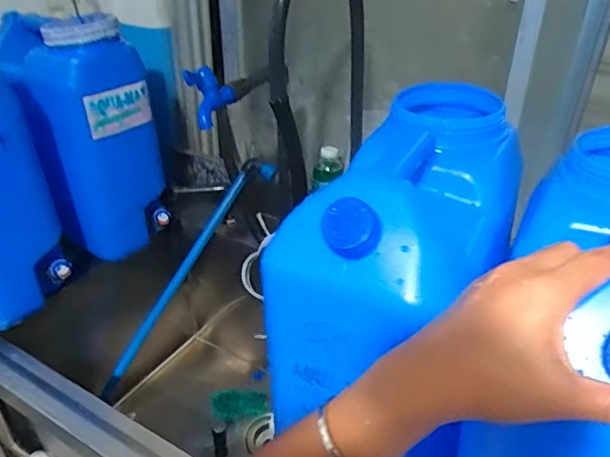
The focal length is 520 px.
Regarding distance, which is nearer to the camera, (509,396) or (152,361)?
(509,396)

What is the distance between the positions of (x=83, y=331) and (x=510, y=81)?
873 mm

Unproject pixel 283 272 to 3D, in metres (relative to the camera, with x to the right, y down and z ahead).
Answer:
(-0.016, 0.033, 0.395)

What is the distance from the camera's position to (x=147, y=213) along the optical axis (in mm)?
916

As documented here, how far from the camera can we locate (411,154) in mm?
430

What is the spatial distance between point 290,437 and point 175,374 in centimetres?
92.6

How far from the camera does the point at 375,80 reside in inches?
37.64

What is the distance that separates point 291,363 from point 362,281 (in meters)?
0.108

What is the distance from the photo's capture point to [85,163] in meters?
0.787

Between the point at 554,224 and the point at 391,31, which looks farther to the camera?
the point at 391,31

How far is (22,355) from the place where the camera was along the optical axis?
0.827 m

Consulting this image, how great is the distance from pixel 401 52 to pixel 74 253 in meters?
0.654

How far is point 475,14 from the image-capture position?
0.854 m

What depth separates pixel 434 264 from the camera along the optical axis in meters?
0.372

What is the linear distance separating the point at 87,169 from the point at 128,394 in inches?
20.67

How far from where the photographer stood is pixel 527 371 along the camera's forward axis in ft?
0.857

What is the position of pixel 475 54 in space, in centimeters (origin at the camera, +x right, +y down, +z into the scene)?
(28.9, -29.4, 87.9)

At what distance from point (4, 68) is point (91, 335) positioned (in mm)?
528

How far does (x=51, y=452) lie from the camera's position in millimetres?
927

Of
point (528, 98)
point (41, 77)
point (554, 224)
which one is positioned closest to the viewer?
point (554, 224)

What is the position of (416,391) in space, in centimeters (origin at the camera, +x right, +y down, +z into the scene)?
(5.8, 8.5, 27.1)

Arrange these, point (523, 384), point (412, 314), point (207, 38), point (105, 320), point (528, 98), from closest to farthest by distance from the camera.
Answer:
point (523, 384) → point (412, 314) → point (528, 98) → point (105, 320) → point (207, 38)
